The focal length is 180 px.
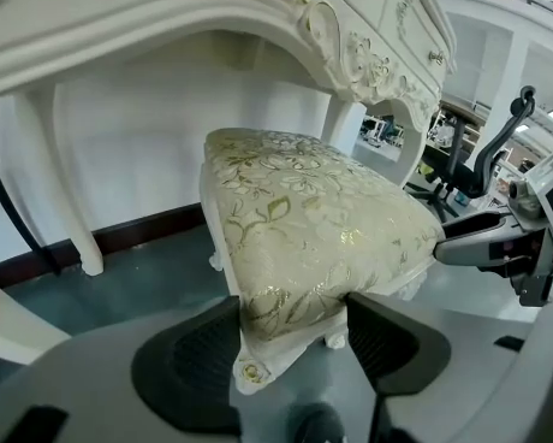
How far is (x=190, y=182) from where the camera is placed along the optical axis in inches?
22.11

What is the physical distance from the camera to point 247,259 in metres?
0.10

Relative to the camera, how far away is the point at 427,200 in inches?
43.35

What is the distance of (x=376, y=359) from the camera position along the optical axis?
0.209ft

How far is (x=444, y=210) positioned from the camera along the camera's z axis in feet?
3.35

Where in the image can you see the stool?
(311, 218)

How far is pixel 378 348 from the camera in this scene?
63 millimetres

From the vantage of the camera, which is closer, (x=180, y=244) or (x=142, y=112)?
(x=142, y=112)

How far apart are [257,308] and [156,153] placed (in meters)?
0.53

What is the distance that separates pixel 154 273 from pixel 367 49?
0.69 meters

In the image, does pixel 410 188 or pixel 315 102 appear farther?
pixel 410 188

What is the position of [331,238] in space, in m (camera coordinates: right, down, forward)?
(0.034, 0.011, 0.110)

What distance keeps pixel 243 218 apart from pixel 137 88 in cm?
48.1

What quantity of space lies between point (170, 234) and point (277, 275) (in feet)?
2.12

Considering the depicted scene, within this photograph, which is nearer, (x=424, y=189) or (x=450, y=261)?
(x=450, y=261)

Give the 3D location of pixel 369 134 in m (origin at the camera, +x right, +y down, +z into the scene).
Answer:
(2.791, -2.627, 4.710)

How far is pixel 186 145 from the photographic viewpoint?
482 mm

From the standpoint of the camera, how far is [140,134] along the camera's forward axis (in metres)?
0.38
